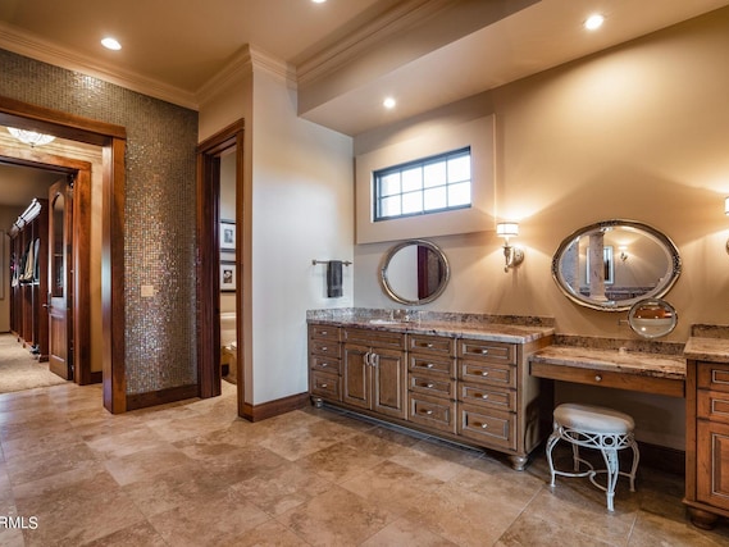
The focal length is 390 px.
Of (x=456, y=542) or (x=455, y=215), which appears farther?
(x=455, y=215)

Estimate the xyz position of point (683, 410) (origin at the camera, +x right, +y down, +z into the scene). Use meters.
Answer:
(2.10, 0.90, 2.61)

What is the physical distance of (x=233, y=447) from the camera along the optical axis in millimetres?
2960

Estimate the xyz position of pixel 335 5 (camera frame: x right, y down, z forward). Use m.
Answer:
(-0.22, -2.02, 2.94)

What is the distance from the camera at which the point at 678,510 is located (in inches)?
85.9

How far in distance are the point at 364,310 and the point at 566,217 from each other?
7.37ft

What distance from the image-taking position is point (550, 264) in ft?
10.4

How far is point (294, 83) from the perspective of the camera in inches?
153

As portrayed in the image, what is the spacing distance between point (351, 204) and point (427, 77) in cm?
167

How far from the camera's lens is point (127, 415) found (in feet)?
12.0

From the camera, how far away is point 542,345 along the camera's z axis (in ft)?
9.60

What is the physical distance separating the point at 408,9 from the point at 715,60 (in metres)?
2.06

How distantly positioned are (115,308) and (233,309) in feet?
6.75

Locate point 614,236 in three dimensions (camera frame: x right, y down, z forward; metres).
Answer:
(1.83, -0.27, 2.89)

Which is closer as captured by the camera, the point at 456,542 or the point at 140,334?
the point at 456,542

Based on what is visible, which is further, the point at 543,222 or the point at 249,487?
the point at 543,222

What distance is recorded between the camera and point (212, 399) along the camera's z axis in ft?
13.9

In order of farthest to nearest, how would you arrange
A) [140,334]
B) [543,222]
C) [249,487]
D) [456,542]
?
[140,334], [543,222], [249,487], [456,542]

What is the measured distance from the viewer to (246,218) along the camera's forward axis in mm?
3630

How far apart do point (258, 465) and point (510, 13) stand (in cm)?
342

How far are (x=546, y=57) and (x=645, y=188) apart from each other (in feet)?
4.01

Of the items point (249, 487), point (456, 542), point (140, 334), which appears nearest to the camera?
point (456, 542)

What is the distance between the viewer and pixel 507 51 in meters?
2.91
